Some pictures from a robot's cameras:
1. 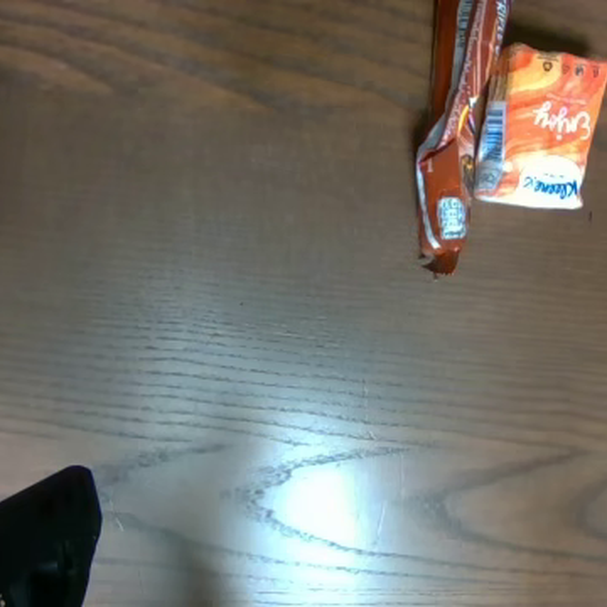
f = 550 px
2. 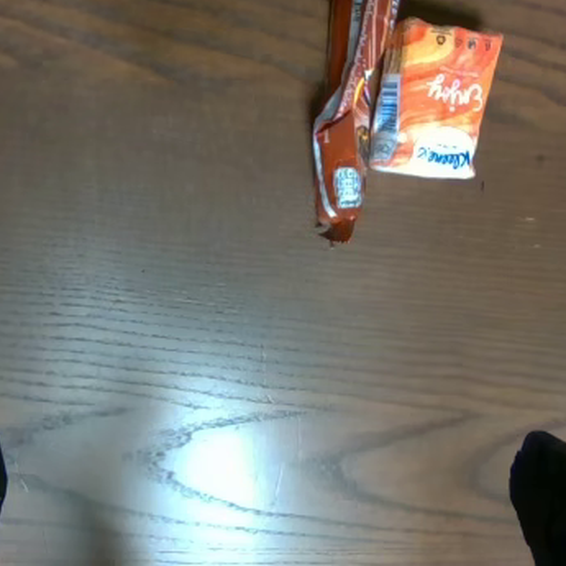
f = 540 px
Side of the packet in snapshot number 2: right.
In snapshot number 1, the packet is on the right.
